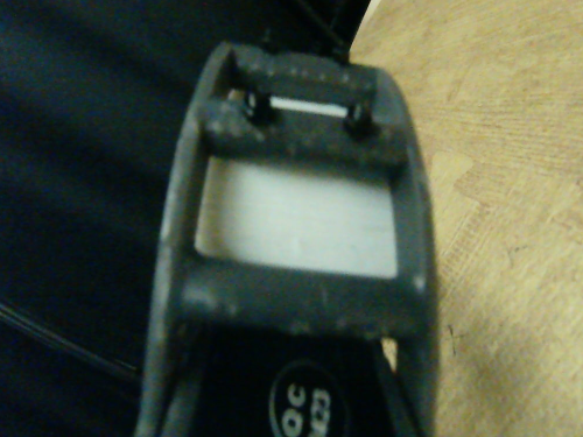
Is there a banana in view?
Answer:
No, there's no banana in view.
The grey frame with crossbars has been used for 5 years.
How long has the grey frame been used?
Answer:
The grey frame has been used for 5 years.
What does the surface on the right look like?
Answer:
Tan, with a wood-like grain
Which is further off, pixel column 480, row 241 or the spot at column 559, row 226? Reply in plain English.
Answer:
Between pixel column 480, row 241 and the spot at column 559, row 226, the one lying at greater depth is pixel column 480, row 241.
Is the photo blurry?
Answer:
Yes, the photo is blurry.
